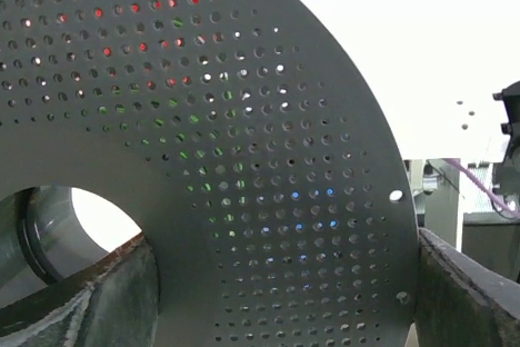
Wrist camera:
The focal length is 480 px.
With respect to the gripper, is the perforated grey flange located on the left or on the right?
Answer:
Left
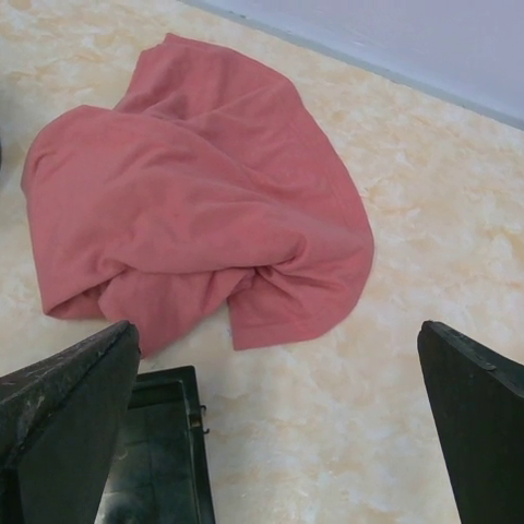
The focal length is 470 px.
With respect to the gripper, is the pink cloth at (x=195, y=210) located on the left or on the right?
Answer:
Left
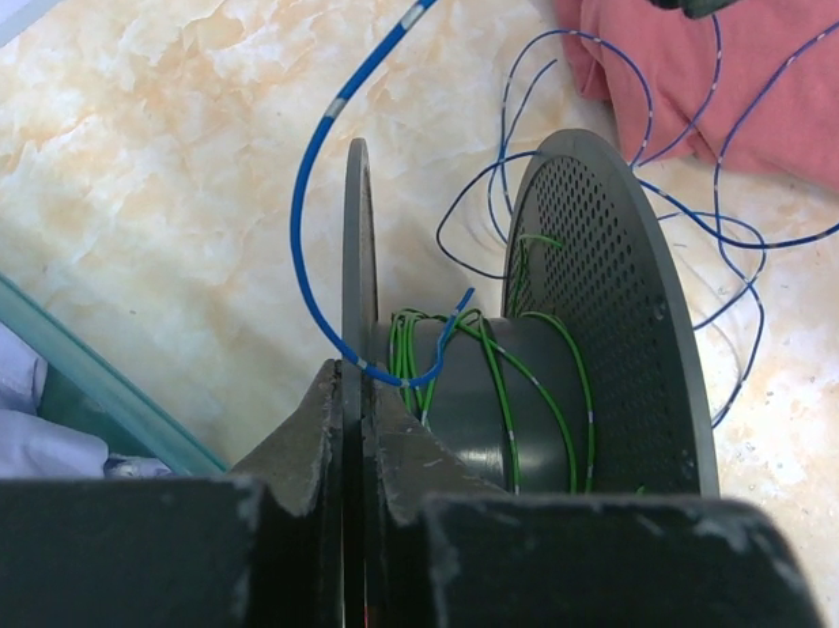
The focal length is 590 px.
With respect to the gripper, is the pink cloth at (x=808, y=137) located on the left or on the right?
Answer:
Right
